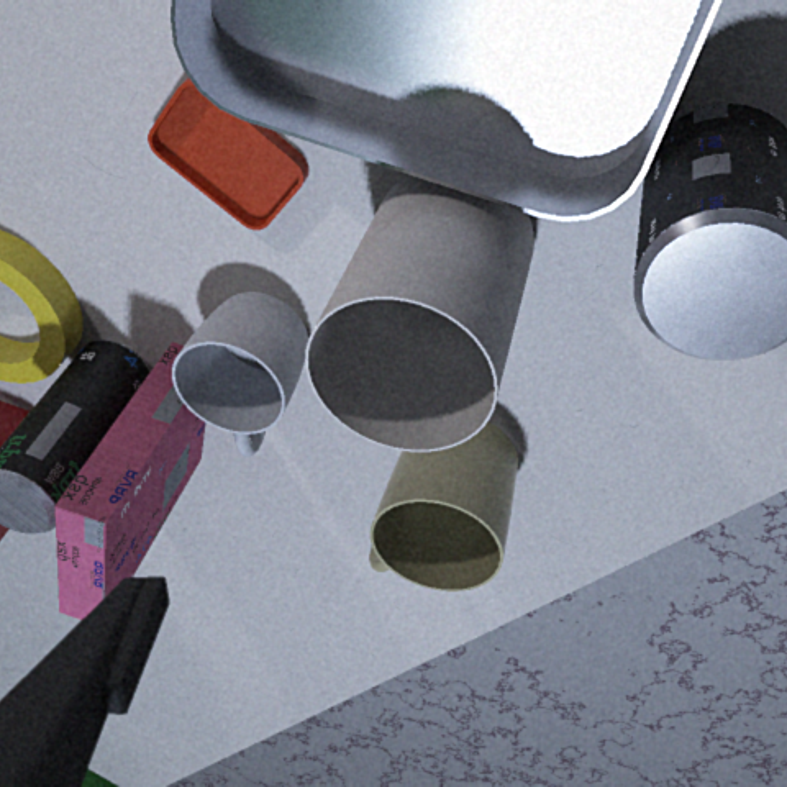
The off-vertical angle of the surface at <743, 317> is 90°.
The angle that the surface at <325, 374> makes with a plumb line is 0°.
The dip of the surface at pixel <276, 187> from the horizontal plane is 1°.
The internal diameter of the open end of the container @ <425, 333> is 8.8 cm.
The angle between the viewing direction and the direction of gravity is 43°.
